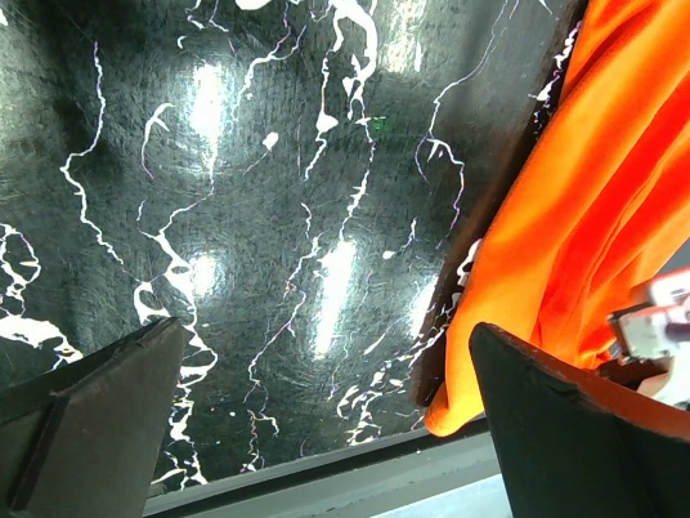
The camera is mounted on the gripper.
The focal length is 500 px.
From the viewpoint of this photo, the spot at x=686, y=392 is 9.3 inches away.
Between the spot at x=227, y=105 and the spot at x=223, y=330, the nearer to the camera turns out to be the spot at x=227, y=105.
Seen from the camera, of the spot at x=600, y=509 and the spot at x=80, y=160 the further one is the spot at x=80, y=160.
